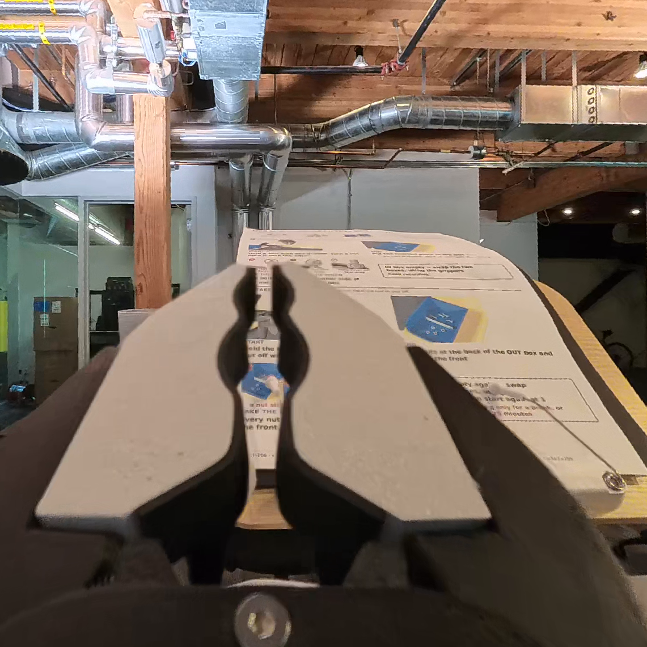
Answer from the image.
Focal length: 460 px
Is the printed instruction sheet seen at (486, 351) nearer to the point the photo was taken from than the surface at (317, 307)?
No.
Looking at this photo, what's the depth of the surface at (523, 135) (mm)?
3396
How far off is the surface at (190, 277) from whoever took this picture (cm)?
388.2
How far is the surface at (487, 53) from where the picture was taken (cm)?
364.1
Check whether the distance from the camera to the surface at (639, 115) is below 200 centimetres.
No.
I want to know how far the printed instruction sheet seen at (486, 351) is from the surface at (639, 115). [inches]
147.8
